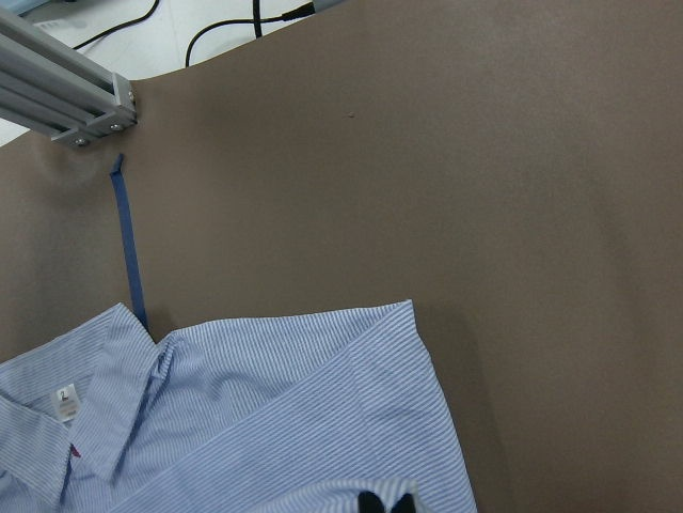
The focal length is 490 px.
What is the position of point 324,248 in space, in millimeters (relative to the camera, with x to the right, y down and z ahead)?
(-12, -4, 320)

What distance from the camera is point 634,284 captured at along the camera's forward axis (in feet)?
0.873

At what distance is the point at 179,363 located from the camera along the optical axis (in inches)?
13.38

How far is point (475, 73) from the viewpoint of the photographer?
30.3 cm

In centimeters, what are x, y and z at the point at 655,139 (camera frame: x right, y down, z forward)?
(17.2, -6.3, 27.1)

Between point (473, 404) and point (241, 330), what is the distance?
0.153 m

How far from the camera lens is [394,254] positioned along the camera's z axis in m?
0.305

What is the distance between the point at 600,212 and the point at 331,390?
7.38 inches

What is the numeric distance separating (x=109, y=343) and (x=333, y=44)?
263 millimetres

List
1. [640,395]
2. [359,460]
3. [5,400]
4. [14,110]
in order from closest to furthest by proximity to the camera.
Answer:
1. [640,395]
2. [359,460]
3. [14,110]
4. [5,400]

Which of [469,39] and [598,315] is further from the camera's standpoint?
[469,39]

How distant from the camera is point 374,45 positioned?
32.5cm

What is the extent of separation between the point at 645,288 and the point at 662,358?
38mm

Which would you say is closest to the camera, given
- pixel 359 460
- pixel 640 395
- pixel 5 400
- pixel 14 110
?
pixel 640 395

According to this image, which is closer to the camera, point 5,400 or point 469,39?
point 469,39

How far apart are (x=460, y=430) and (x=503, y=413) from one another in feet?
0.086

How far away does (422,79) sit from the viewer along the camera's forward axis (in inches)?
12.33

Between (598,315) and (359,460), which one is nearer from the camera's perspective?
(598,315)

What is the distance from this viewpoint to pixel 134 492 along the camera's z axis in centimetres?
34.0

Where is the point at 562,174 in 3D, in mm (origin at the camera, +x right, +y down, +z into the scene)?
(126, -46, 282)

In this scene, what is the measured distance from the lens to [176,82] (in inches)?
14.36

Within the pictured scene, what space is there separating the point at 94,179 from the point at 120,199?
31mm

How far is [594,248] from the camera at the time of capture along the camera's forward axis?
273mm
